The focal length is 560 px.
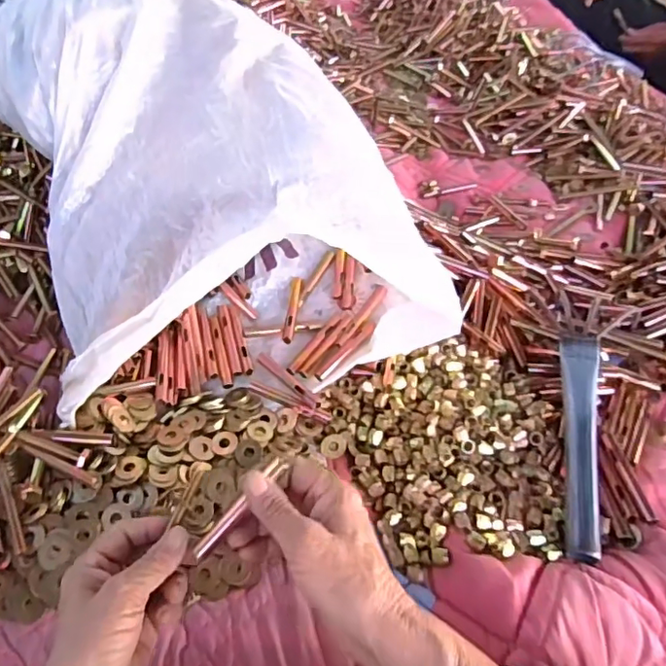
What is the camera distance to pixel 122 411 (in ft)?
1.685

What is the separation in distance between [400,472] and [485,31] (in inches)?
40.04

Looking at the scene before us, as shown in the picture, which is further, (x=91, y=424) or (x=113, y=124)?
(x=113, y=124)

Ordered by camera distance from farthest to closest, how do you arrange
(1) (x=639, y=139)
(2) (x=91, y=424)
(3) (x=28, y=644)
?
1. (1) (x=639, y=139)
2. (2) (x=91, y=424)
3. (3) (x=28, y=644)

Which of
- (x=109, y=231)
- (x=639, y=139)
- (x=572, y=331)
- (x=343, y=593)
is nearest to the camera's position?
(x=343, y=593)

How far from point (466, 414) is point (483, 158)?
1.905ft

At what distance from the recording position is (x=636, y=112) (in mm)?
974

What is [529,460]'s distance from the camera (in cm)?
56.2

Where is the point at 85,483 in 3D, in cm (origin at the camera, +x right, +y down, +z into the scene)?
(-21.1, 12.6, 45.4)

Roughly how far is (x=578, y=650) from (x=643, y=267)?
0.481 m

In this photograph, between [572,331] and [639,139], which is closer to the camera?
[572,331]

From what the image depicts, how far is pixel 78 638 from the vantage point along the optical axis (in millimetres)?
321

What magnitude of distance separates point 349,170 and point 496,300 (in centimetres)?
23.7

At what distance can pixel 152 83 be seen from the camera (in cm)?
60.7

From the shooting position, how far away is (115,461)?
1.607 feet

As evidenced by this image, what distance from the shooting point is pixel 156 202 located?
22.22 inches

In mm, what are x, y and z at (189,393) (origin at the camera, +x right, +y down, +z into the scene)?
(-148, 59, 552)

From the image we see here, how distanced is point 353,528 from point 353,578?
0.101ft

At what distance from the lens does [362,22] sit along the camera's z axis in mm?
1349

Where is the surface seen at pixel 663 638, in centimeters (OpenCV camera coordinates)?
(23.2, 21.9, 47.0)

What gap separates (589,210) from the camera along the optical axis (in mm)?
858

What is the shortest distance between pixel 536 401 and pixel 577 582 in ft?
0.576
